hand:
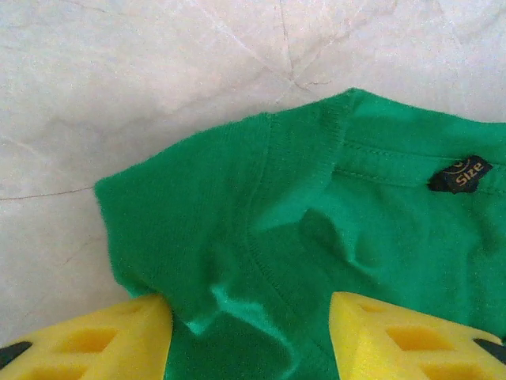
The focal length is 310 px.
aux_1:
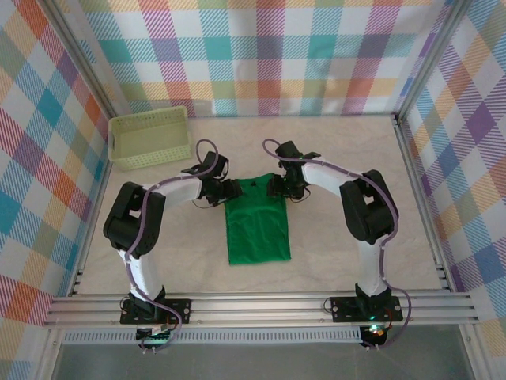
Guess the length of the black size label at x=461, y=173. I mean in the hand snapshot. 0.9 inches
